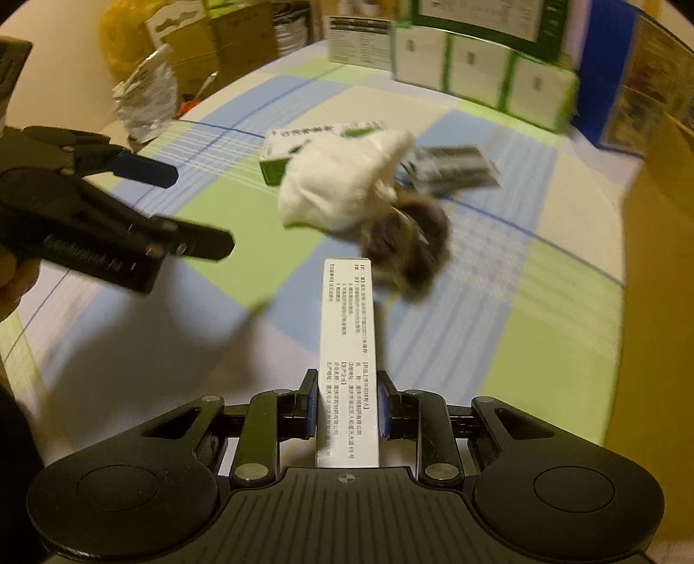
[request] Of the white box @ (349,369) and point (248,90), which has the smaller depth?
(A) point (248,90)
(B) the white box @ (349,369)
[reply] B
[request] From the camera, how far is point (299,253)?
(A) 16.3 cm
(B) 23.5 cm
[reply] B
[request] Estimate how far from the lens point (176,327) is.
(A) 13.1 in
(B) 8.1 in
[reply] B
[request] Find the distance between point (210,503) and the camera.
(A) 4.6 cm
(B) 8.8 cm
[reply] A
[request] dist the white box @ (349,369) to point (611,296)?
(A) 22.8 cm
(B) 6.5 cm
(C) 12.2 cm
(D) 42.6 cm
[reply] A
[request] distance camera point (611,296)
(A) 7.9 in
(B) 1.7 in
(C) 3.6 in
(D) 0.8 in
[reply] A
